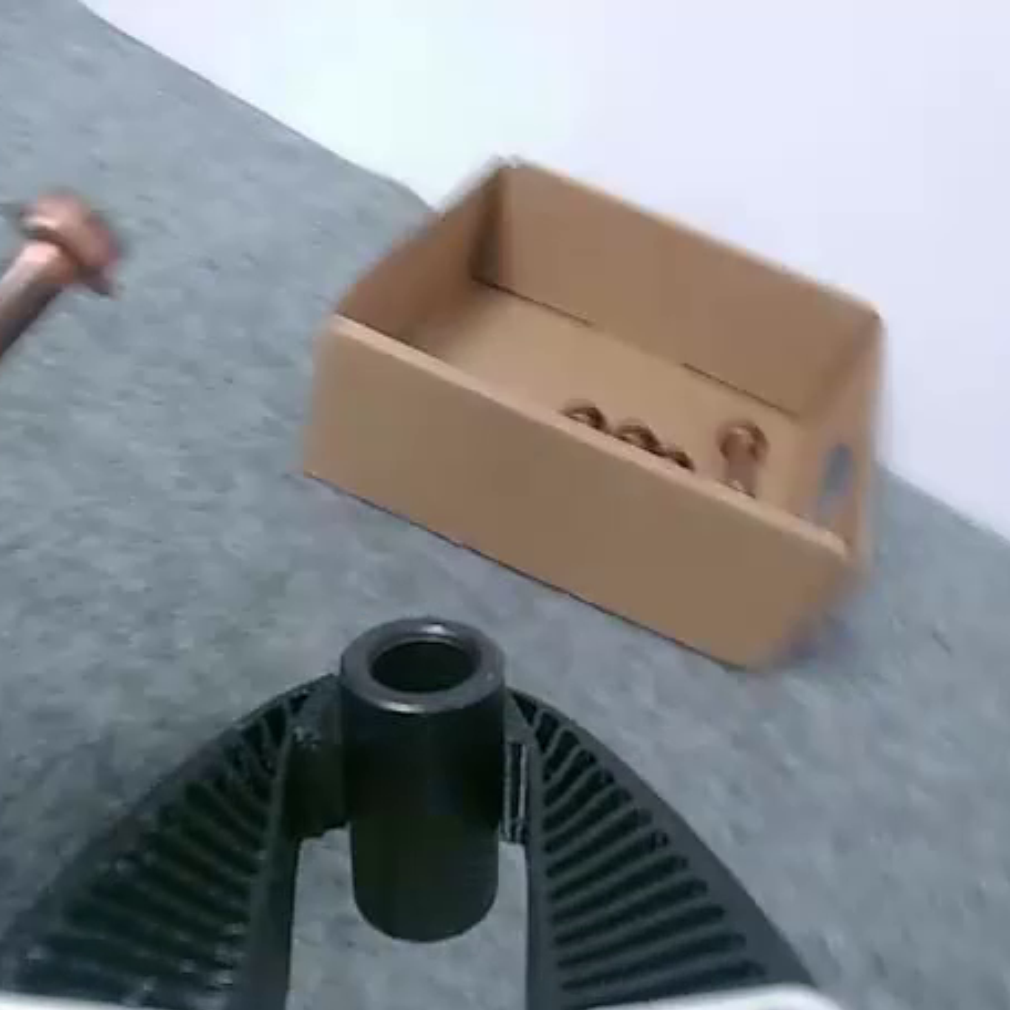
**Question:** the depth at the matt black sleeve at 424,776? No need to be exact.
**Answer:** roughly 12cm

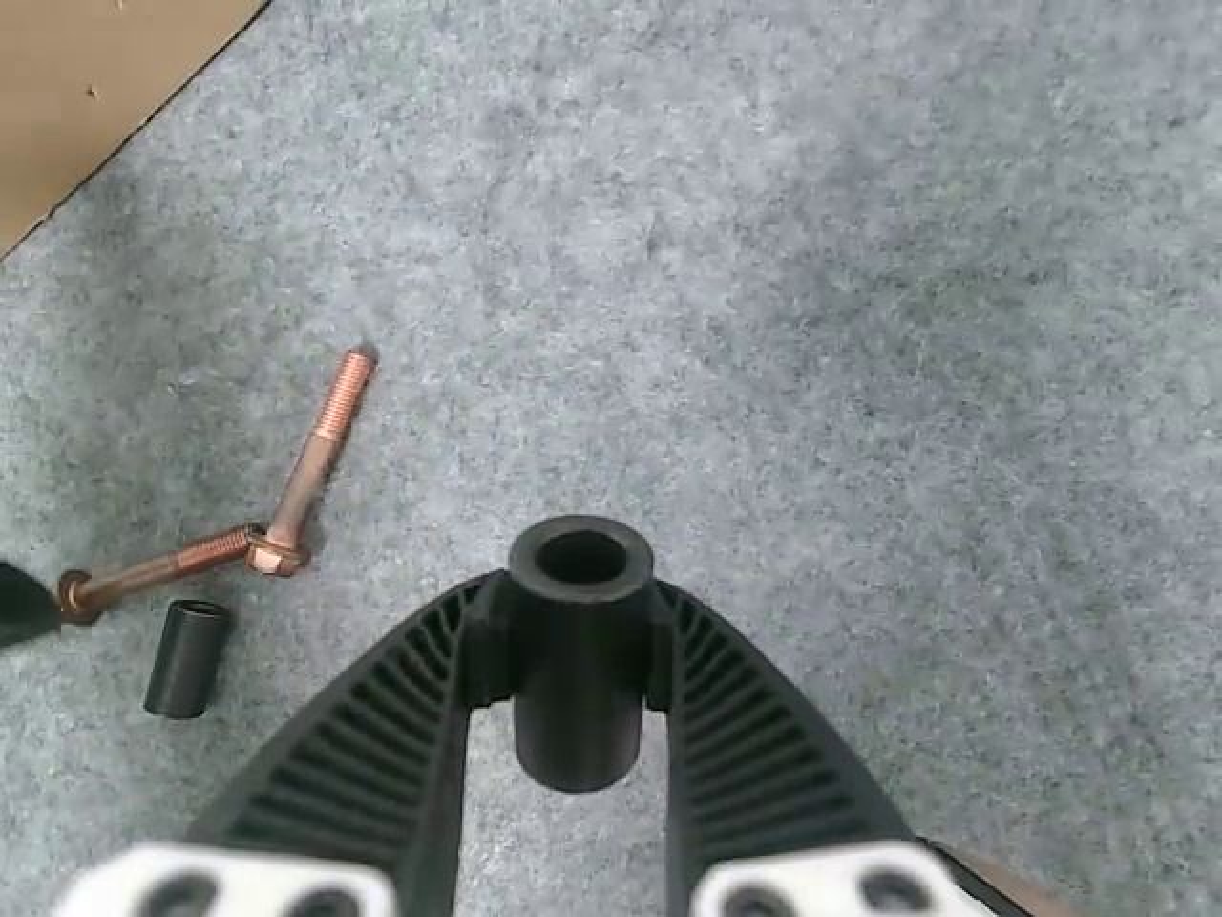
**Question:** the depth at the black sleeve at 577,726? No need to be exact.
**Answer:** roughly 13cm

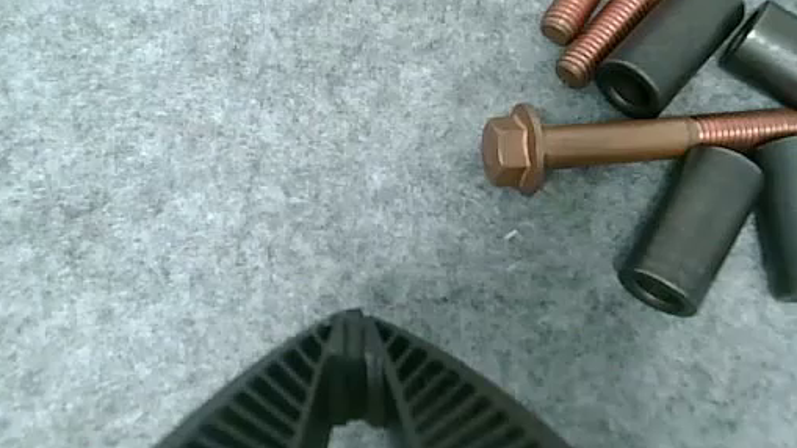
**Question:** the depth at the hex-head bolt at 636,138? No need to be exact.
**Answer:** roughly 16cm

